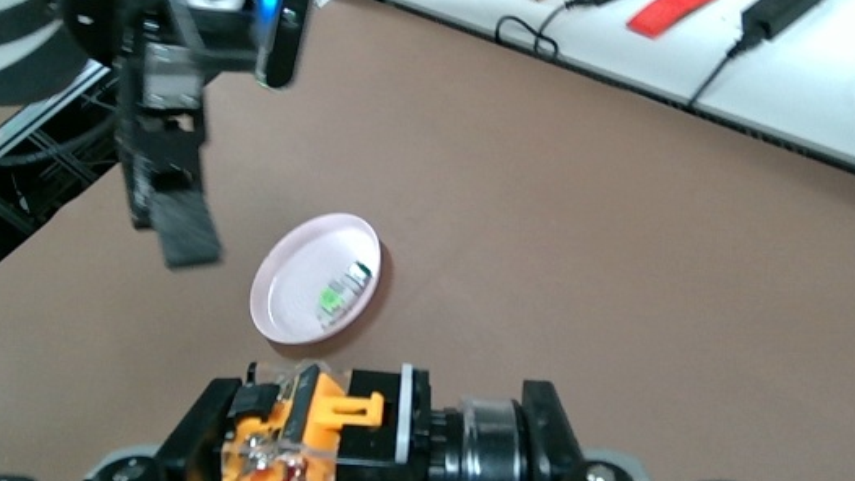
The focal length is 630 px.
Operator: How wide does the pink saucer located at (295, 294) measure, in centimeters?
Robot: 18.6 cm
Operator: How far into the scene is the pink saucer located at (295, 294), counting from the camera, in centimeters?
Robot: 79.9 cm
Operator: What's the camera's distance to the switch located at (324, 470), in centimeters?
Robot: 12.6 cm
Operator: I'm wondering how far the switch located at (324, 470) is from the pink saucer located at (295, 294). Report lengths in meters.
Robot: 0.694 m
